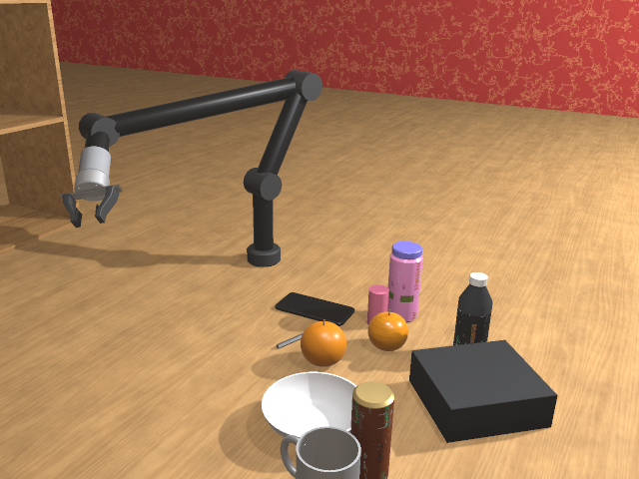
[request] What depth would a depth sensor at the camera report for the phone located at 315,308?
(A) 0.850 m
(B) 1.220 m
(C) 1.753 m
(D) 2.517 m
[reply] B
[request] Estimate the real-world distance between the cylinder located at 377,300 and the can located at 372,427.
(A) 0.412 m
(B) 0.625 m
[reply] A
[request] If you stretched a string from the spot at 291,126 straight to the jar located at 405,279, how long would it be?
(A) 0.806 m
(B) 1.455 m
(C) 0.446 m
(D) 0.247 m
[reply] C
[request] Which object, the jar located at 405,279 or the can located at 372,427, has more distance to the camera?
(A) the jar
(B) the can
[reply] A
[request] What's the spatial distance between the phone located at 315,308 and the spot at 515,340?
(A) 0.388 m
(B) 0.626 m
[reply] A
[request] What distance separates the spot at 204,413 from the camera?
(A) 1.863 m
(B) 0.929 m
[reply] B
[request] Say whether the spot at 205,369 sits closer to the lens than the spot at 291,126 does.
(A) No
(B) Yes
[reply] B
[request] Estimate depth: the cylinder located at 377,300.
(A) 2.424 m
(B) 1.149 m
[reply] B
